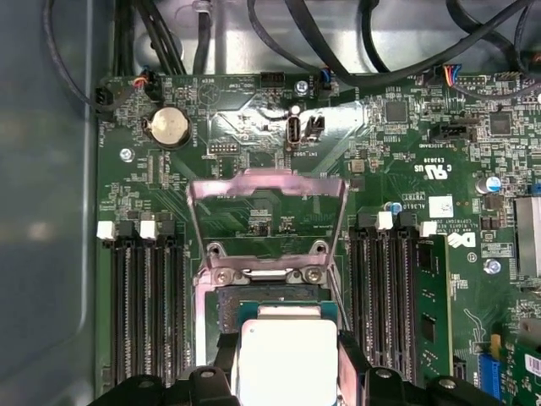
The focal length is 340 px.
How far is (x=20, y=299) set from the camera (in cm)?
12.4

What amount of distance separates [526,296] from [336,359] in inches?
4.55

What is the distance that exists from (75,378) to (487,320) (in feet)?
0.69

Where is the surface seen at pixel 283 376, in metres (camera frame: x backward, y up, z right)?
(-0.145, -0.074, 0.006)

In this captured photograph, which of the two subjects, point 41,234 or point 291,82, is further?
point 291,82

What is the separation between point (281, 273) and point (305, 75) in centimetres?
10.8

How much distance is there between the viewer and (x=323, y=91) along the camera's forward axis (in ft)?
0.59

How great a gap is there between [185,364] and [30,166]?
11.7cm

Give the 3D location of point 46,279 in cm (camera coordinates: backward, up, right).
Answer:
(-13.9, -3.1, -9.3)

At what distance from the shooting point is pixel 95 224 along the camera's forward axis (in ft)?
0.58

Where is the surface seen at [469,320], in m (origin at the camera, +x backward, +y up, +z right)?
(-0.177, -0.061, 0.107)

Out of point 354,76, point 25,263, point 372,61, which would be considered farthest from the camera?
point 372,61

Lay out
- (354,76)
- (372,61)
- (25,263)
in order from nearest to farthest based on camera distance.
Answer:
(25,263), (354,76), (372,61)

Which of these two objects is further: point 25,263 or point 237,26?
point 237,26

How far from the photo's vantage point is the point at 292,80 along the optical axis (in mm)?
184

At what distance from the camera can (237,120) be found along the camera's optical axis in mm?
182

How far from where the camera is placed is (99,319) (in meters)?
0.17

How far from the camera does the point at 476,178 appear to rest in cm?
18.1

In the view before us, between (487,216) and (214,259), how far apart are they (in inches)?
5.84

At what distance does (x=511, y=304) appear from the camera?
7.00 inches

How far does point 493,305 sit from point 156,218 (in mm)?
185

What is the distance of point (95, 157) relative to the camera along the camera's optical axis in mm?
179

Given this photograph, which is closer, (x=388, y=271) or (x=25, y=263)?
(x=25, y=263)
